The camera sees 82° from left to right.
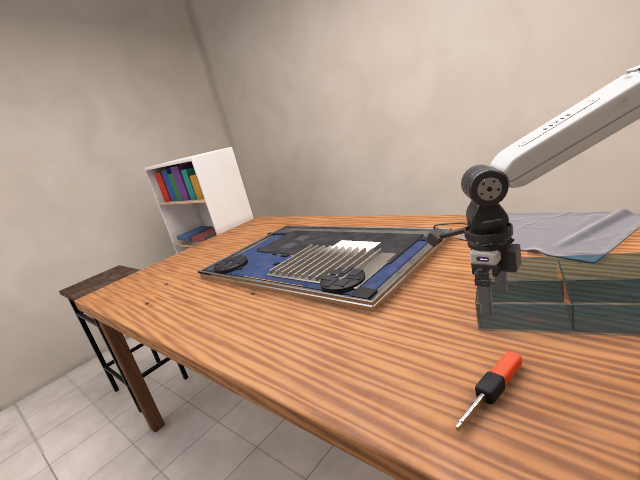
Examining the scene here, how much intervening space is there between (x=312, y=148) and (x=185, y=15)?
5.392 ft

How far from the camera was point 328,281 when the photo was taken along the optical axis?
1.083 meters

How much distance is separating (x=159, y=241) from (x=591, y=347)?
3026mm

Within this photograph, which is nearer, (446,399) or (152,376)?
(446,399)

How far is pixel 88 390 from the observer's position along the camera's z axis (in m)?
2.347

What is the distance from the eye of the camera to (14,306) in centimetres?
238.9

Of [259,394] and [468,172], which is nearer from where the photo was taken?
[468,172]

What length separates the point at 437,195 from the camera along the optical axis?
2.404 meters

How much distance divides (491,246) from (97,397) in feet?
8.281

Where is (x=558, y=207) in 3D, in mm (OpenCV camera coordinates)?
(1282, -175, 1987)

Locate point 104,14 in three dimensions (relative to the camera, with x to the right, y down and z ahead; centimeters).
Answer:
(-158.0, -165.4, 271.1)

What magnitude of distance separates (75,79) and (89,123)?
299 millimetres

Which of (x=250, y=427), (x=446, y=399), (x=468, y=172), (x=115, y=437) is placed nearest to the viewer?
(x=468, y=172)

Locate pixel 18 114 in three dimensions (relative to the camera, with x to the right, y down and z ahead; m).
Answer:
(-1.932, -0.804, 2.368)

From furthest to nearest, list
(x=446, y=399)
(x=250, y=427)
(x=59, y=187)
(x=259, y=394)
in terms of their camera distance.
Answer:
(x=59, y=187) > (x=250, y=427) > (x=259, y=394) > (x=446, y=399)

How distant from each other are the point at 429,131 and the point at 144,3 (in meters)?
2.467

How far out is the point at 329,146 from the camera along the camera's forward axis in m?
2.809

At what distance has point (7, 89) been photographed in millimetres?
2324

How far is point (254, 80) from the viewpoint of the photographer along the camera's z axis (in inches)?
119.54

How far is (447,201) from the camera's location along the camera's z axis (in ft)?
7.794

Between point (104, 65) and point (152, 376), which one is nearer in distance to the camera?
point (152, 376)

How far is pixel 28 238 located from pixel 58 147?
2.114ft

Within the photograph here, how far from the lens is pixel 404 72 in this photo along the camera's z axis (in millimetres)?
2231
